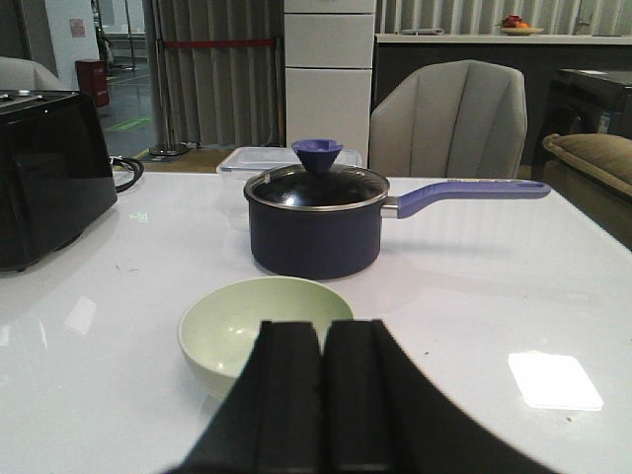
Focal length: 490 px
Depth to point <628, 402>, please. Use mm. 380mm from the camera.
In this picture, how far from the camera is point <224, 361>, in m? 0.421m or so.
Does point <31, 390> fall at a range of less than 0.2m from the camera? nope
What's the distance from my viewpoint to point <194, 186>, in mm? About 872mm.
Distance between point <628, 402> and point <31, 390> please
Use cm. approx 46.8cm
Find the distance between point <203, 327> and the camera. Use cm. Approximately 41.2cm.
